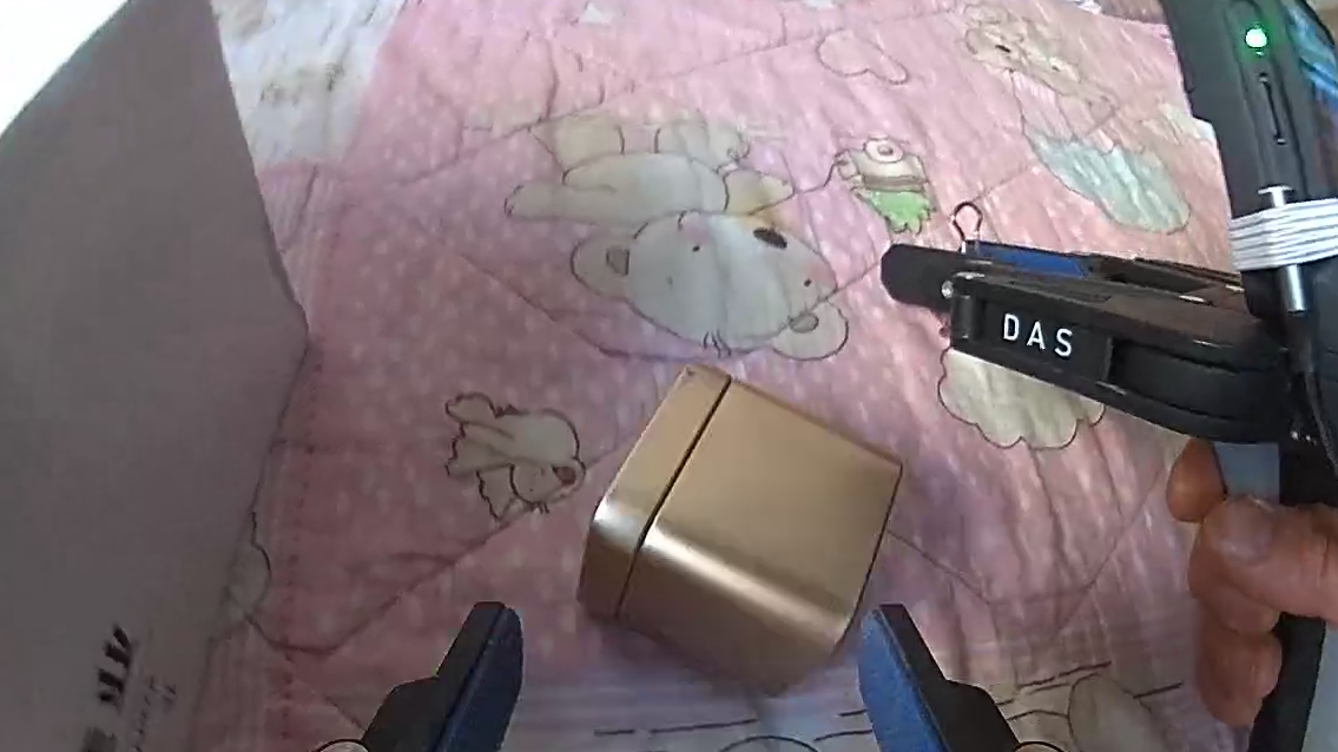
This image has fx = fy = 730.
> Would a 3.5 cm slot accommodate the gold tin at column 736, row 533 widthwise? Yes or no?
no
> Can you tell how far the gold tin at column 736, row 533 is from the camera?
13.4 cm
